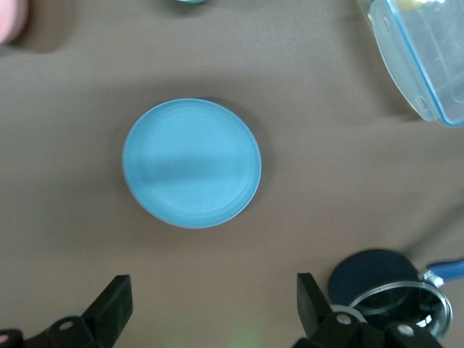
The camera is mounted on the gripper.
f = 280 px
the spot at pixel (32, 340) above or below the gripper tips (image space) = below
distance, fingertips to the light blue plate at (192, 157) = 27 cm
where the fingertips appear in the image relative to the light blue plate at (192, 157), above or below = below
